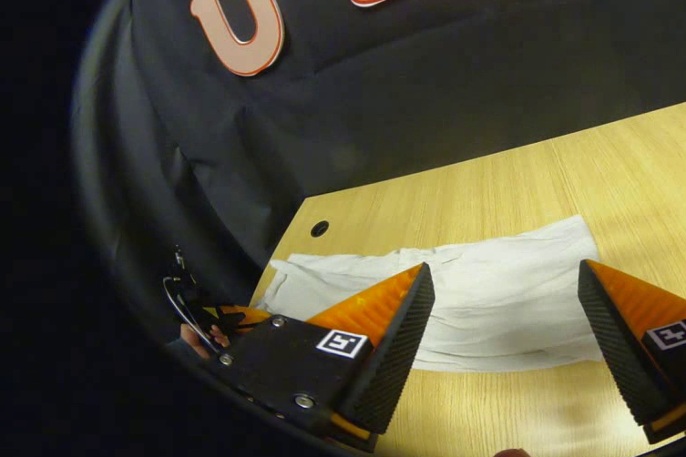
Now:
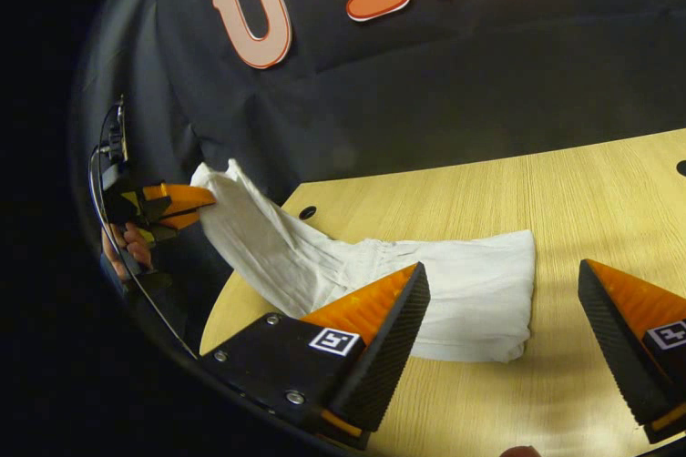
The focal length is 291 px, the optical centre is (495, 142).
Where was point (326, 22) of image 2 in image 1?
[323, 14]
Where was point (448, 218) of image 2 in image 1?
[485, 215]
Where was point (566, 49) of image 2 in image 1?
[589, 25]
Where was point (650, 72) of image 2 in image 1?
[668, 44]
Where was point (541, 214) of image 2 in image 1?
[584, 197]
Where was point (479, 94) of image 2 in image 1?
[501, 78]
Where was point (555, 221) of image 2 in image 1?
[601, 202]
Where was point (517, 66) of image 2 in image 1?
[540, 45]
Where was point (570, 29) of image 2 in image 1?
[593, 4]
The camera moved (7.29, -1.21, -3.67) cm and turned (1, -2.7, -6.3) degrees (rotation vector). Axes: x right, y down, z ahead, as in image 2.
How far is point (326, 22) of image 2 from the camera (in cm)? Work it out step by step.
In image 1: (323, 14)
Lens distortion: too large to triangulate
Depth ~ 41.0 cm
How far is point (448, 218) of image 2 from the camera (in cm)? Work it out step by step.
In image 1: (485, 215)
Lens distortion: too large to triangulate
Depth ~ 49.6 cm
